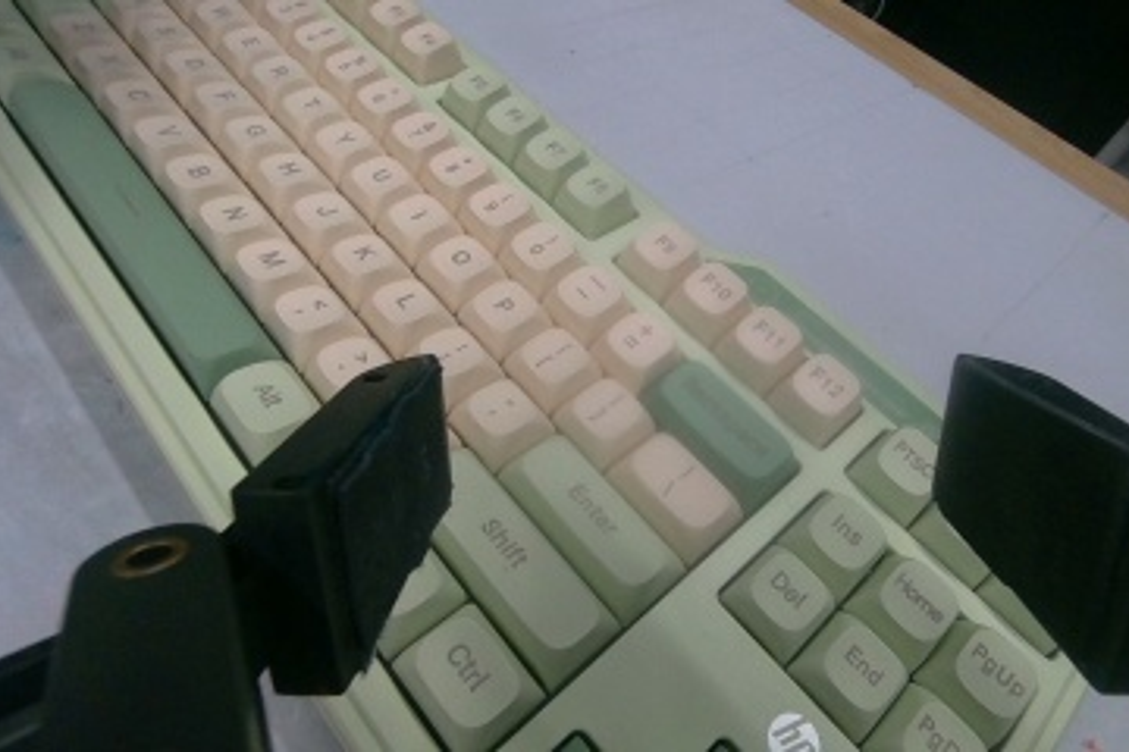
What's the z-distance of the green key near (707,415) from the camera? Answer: 157 mm
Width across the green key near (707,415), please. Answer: 17 mm
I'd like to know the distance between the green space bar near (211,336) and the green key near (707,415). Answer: 111 mm
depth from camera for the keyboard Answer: 175 mm
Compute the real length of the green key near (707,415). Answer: 36 mm
